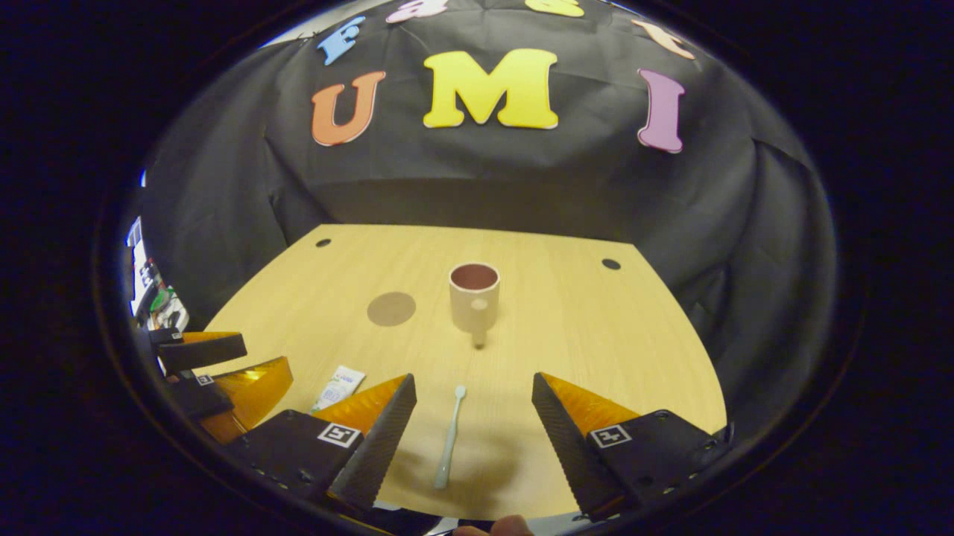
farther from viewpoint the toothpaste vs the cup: the cup
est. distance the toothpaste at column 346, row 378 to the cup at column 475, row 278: 25.3 cm
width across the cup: 6.4 cm
